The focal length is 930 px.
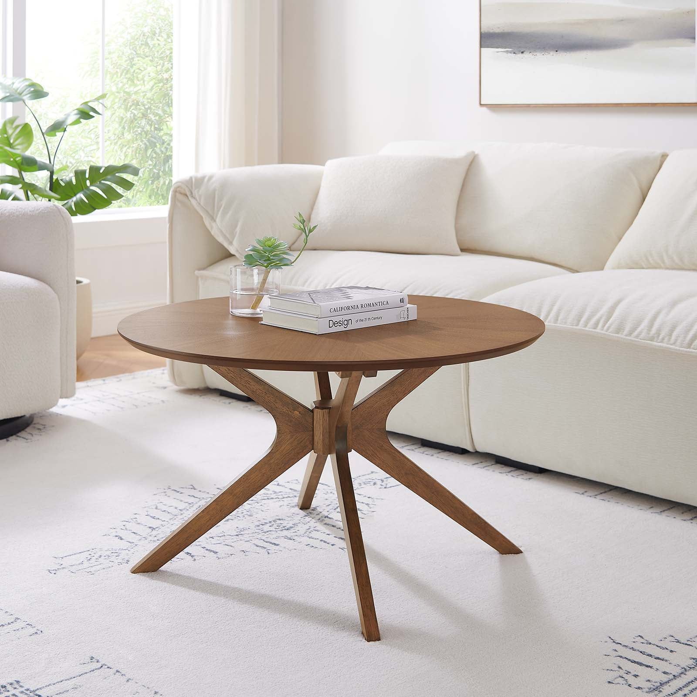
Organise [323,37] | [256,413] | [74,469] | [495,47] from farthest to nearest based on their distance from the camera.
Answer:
[323,37] > [495,47] > [256,413] > [74,469]

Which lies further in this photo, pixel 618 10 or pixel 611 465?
pixel 618 10

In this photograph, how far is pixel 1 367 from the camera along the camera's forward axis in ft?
8.42

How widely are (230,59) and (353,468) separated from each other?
2536mm

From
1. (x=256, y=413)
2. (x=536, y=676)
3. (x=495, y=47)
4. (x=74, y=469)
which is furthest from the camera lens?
(x=495, y=47)

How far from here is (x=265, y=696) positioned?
1.37m

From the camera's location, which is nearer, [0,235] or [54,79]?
[0,235]

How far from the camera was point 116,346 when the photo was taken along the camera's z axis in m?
4.00

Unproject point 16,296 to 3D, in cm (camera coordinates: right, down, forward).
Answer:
(-92, -14, 259)

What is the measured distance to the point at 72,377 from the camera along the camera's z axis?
284cm

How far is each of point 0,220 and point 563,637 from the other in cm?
205

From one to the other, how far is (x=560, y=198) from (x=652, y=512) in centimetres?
115

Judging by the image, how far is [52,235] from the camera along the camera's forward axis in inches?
108

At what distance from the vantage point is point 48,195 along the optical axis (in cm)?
335

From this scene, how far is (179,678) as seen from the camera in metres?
1.41

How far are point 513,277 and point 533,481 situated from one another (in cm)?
61

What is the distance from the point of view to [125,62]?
429cm

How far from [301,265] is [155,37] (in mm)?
2013

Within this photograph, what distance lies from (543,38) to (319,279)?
4.51ft

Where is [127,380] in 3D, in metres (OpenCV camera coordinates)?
(-0.80, 0.12, 3.39)

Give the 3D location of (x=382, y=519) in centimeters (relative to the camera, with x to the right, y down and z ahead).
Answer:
(8, 38, 208)

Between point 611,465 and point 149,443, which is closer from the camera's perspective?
point 611,465

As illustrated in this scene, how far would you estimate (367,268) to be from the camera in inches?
110
